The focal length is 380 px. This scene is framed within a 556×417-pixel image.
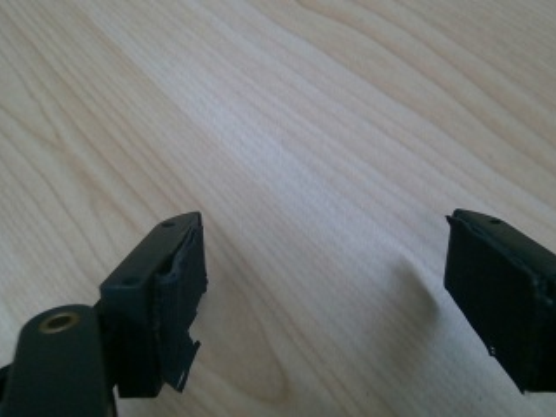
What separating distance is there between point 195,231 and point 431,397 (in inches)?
3.00

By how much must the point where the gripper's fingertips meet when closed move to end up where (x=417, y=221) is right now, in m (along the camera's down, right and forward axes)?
(-0.004, 0.031, 0.007)

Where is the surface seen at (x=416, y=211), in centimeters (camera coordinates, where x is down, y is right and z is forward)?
(0.1, 4.5, 12.0)

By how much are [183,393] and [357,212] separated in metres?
0.071

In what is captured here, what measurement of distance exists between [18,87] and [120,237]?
69 mm

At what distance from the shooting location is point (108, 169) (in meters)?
0.122

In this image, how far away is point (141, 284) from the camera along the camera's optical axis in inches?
2.52

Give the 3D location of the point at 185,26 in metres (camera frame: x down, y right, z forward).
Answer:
(-0.070, -0.036, 0.148)

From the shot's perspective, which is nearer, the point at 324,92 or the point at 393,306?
the point at 393,306

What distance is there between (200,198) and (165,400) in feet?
0.187

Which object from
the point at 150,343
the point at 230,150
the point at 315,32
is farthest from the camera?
the point at 315,32

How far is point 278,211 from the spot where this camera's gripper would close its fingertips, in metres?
0.017

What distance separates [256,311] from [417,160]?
74 mm

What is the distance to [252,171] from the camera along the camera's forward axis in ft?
0.406

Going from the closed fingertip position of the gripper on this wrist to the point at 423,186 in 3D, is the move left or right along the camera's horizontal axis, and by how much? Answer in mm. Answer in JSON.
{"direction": "right", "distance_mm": 35}

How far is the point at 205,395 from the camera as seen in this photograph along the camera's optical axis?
0.098 metres

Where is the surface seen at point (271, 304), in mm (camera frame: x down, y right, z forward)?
(27, -2, 107)

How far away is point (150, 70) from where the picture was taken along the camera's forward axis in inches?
5.45

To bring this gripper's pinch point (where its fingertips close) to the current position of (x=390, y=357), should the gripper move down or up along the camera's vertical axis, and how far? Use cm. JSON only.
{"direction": "down", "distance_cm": 3.3}

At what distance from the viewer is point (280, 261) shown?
112 millimetres

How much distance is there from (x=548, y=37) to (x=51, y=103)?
0.197m

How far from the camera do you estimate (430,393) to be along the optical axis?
0.099 metres

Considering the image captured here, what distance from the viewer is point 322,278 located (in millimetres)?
111

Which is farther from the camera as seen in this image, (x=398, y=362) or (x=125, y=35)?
(x=125, y=35)

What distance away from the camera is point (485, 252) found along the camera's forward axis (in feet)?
0.251

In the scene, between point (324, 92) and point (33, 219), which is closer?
point (33, 219)

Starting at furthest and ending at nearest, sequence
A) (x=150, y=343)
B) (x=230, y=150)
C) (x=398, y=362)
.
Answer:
(x=230, y=150) > (x=398, y=362) > (x=150, y=343)
